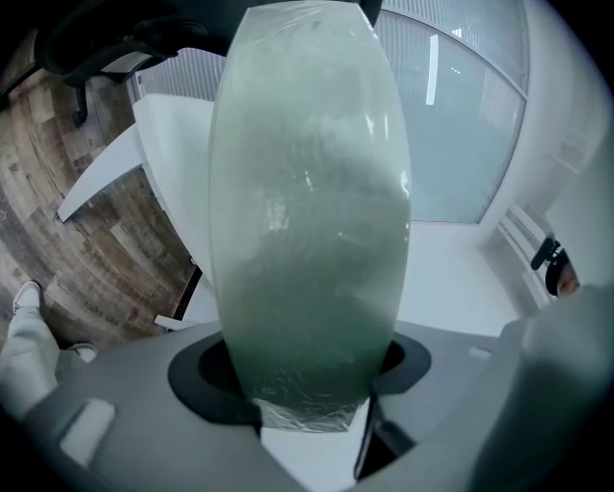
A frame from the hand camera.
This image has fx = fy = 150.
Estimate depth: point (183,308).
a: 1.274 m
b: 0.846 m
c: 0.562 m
b
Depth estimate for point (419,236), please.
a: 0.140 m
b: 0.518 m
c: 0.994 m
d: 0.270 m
c
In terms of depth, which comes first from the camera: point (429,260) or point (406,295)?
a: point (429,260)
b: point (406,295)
b
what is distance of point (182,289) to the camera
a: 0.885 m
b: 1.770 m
a
